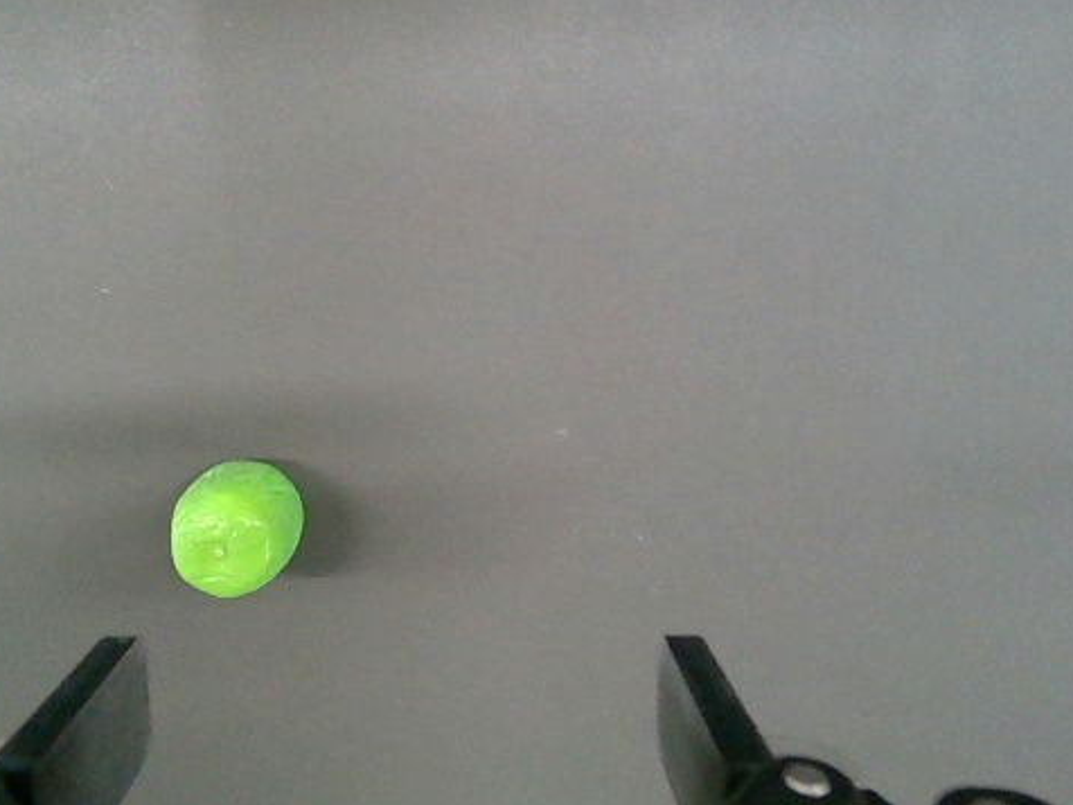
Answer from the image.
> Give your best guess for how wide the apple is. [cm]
A gripper closing on the apple needs an opening of about 8.5cm.
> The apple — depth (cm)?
Looking through the camera, the apple is about 48.9cm away.
